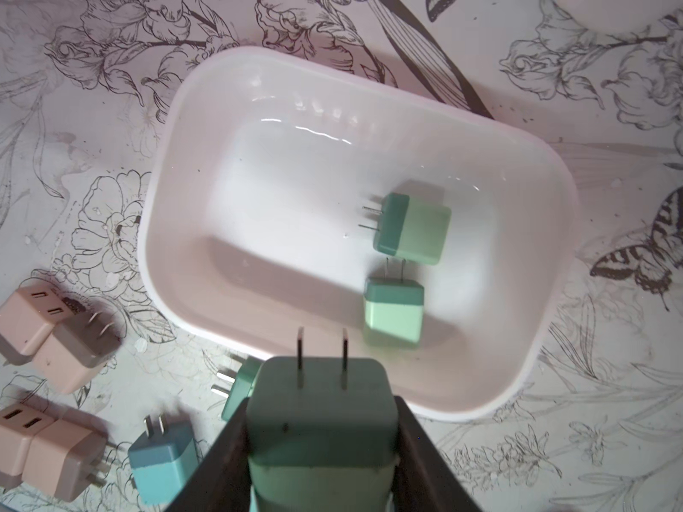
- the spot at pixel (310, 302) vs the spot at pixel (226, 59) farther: the spot at pixel (310, 302)
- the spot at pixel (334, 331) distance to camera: 239 mm
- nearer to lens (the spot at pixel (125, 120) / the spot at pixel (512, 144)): the spot at pixel (512, 144)
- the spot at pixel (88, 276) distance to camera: 230 mm
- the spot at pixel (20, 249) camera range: 227 mm
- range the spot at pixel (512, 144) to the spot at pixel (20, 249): 382 mm
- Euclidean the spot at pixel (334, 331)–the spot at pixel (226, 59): 192 mm
